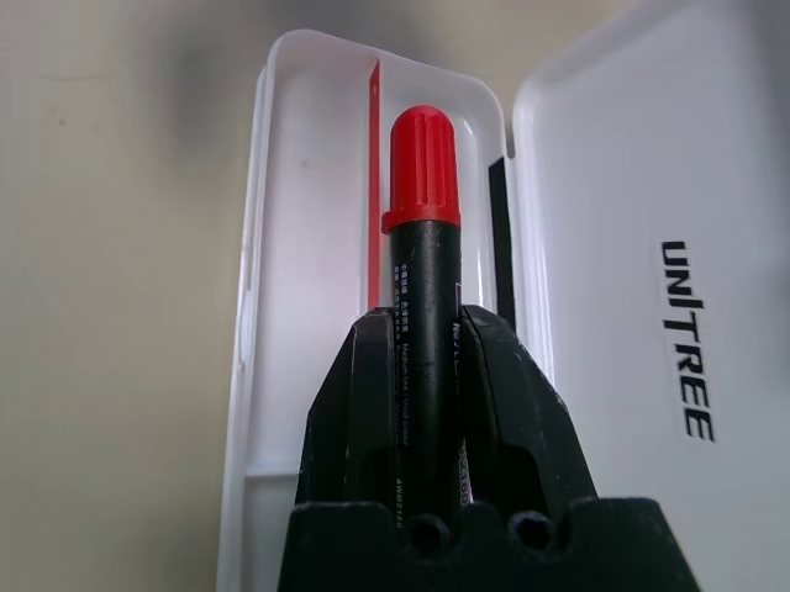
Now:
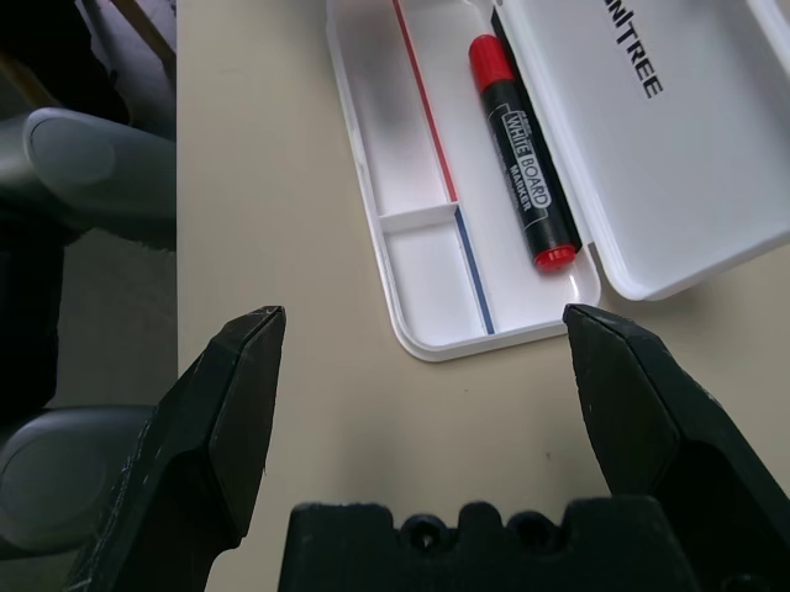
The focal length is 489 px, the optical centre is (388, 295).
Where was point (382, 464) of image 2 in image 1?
out of view
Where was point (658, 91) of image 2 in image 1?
[706, 437]
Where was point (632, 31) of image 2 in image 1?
[692, 328]
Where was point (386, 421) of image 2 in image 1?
out of view
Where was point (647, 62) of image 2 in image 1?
[701, 386]
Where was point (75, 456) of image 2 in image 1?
out of view
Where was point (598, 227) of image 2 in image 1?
hidden
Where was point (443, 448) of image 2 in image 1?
out of view
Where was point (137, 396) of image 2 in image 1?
out of view
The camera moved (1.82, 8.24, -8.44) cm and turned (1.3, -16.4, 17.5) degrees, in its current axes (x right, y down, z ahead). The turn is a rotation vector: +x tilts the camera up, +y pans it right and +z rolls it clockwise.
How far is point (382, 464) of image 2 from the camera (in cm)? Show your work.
Match in image 1: out of view, so can't triangulate
Estimated depth: about 18.9 cm
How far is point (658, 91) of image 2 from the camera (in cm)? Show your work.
Match in image 1: (706, 437)
Lens distortion: small
Corrected for the turn = (706, 437) rotated by (-1.3, 16.4, -17.5) degrees = (1005, 334)
Shift in x = 1005 - 658 = 347 px
Pixels from centre = 1005 - 388 = 617 px
Depth = (focal length * move right - pixels from centre * move ahead) / shift = (489 * 1.82 - 617 * (-8.44)) / 347 = (889.98 - (-5207.48)) / 347 = 6097.46 / 347 = 17.6 cm
